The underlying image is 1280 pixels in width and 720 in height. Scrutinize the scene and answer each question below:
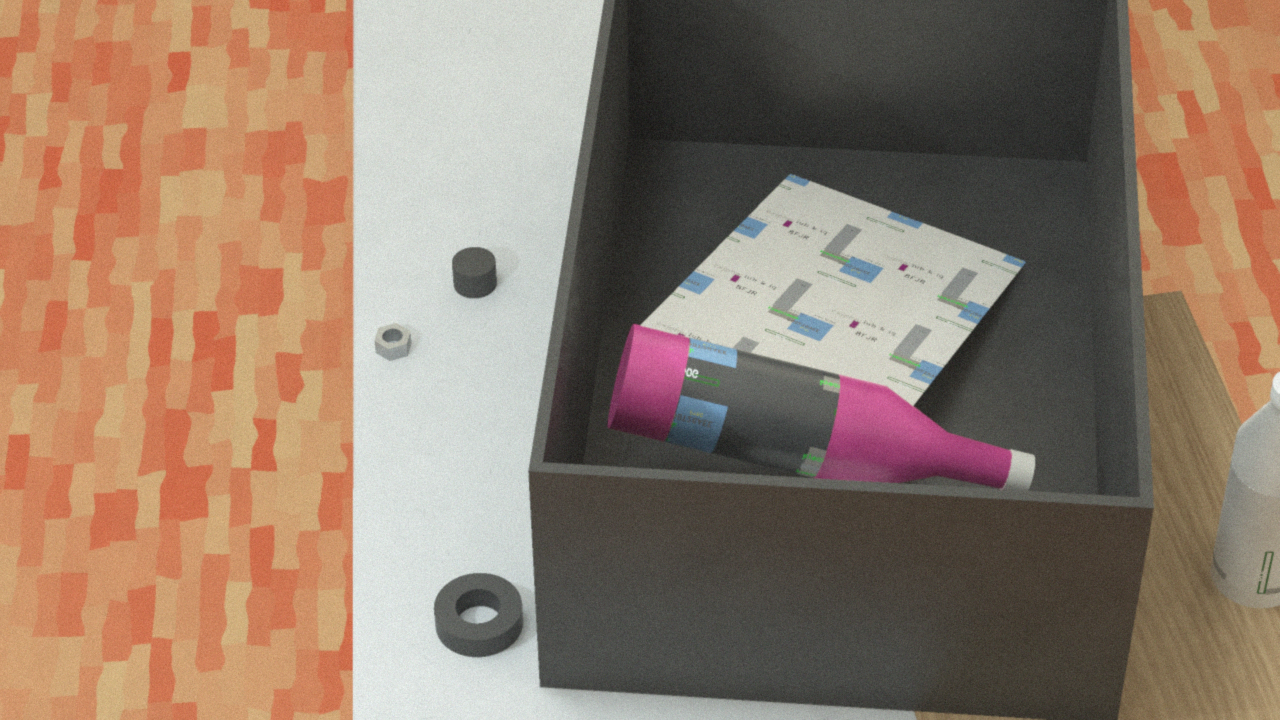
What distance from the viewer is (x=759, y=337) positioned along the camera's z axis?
2167 millimetres

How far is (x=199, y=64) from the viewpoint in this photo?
12.285 feet

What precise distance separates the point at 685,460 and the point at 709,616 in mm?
240

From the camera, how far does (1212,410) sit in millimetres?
2196

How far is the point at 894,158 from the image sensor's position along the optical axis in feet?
7.892

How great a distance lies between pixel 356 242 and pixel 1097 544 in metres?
0.748

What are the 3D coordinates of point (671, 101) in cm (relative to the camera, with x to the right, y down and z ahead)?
(2.6, -21.5, 239.5)

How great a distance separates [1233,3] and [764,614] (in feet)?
6.922

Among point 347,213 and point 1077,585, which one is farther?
point 347,213

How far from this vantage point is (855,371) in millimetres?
2147

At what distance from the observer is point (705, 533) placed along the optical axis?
6.176ft

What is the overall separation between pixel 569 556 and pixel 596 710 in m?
0.143

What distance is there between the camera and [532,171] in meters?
2.404

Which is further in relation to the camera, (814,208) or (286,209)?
(286,209)

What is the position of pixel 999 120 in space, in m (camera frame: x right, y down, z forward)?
(0.297, -0.198, 2.378)

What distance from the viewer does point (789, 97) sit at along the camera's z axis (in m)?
2.380

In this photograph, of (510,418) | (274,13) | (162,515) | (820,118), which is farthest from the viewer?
(274,13)
